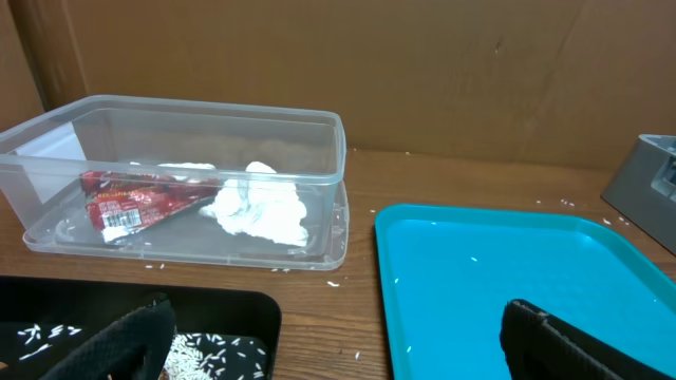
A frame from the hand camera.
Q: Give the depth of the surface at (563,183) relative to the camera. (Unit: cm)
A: Depth: 57.1cm.
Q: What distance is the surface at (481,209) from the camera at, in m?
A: It's about 0.440m away.
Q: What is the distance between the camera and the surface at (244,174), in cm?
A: About 28.6cm from the camera.
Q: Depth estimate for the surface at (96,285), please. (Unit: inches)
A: Somewhere near 9.9in.
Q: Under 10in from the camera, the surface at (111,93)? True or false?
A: false
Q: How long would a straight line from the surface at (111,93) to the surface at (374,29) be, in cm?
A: About 46.2cm apart.
